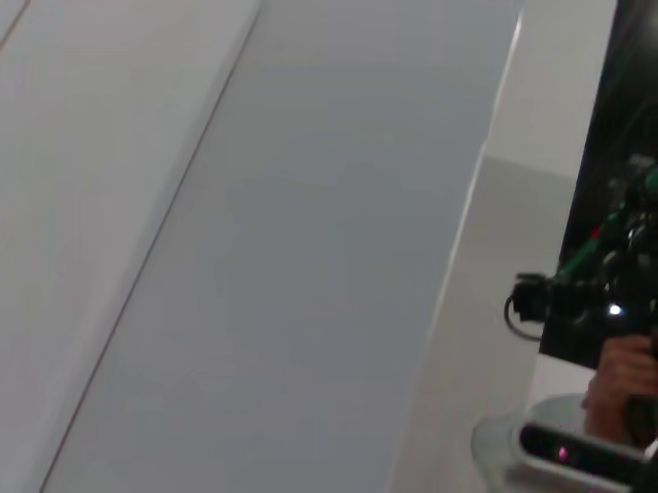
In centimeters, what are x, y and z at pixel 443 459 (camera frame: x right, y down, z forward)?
(29.9, 52.0, 155.5)

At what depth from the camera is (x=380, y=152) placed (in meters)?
0.863

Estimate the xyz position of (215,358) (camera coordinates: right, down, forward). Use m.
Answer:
(-0.132, 0.135, 0.773)

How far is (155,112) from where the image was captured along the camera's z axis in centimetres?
74.7

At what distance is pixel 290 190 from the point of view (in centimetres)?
84.3

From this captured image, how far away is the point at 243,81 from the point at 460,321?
3.336 ft

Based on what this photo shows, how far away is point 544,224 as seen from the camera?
1811mm

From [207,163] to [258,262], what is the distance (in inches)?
6.26

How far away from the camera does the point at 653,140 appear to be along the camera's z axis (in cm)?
386.6

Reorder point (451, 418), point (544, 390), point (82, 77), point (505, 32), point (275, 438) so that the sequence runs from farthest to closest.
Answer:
point (544, 390)
point (451, 418)
point (505, 32)
point (275, 438)
point (82, 77)

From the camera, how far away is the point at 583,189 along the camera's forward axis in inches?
154.10

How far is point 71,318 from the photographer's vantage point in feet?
2.293

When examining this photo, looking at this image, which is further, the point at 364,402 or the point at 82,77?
the point at 364,402

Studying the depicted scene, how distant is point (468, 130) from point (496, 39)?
6.36 inches

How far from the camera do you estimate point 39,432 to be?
699 millimetres

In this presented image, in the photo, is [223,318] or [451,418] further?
[451,418]

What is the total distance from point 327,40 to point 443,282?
398 mm

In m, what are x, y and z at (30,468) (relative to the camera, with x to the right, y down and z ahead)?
(-0.325, 0.245, 0.703)

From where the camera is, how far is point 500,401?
1.615 meters

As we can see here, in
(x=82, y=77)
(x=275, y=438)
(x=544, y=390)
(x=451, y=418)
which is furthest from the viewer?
(x=544, y=390)

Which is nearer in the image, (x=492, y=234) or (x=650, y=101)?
(x=492, y=234)

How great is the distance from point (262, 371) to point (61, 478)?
0.849 feet

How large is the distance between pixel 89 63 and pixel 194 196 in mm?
260
